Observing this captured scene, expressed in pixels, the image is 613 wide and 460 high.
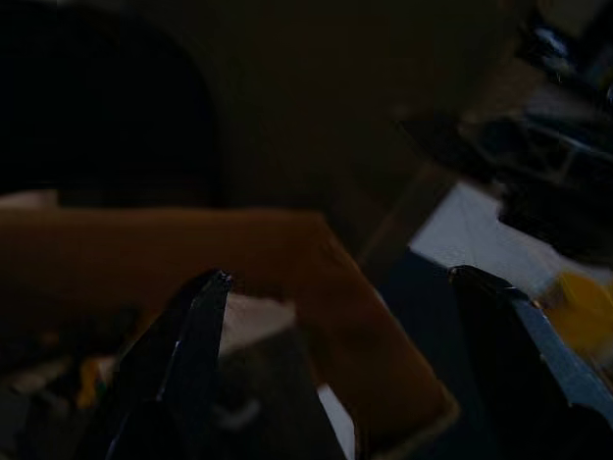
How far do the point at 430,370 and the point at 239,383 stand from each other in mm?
232

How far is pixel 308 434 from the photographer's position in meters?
0.348

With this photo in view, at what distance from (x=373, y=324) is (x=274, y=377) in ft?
0.647

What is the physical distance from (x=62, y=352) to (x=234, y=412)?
0.250 meters

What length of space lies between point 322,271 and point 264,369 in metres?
0.249

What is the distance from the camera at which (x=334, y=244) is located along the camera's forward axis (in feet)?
1.891

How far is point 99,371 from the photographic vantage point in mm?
417

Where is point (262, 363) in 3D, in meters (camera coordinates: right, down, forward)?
(-0.040, 0.123, 0.368)

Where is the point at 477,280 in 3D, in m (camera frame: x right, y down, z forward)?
(0.043, 0.012, 0.098)

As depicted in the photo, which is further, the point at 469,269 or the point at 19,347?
the point at 19,347

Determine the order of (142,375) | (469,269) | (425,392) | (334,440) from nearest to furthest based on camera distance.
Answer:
(142,375) → (469,269) → (334,440) → (425,392)

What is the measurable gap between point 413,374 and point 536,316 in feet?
1.424

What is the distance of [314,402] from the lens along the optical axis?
1.196 ft

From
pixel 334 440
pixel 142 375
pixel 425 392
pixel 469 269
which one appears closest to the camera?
pixel 142 375

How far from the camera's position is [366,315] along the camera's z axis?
20.92 inches

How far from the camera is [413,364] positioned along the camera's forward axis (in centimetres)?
47.5

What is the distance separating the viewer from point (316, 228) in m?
0.598

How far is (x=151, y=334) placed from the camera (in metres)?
0.081

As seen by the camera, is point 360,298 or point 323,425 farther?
point 360,298

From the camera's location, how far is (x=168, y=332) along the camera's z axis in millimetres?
80

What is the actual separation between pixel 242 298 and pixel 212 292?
16.76 inches

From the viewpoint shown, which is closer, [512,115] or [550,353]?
[550,353]

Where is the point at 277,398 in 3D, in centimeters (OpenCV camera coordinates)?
(-2.6, 15.1, 35.5)
